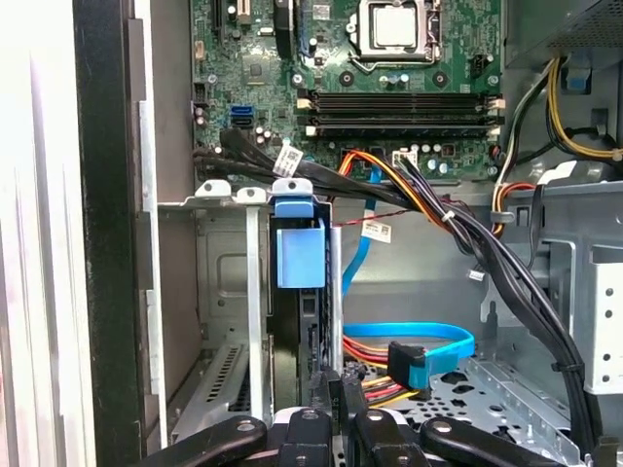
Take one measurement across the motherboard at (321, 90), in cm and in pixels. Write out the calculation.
True span ≈ 24.1 cm
Opposite edges: (194, 90), (499, 90)
Apparent span = 499 − 194 = 305 px
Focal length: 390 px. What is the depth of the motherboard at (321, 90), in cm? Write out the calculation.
Distance from the camera = focal length × true span / apparent span = 390 × 24.1 / 305 = 30.8 cm
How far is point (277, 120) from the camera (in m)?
0.30
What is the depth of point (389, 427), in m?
0.10
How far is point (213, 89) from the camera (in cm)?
29.9
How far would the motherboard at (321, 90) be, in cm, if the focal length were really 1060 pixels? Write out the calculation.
Distance from the camera = focal length × true span / apparent span = 1060 × 24.1 / 305 = 83.8 cm
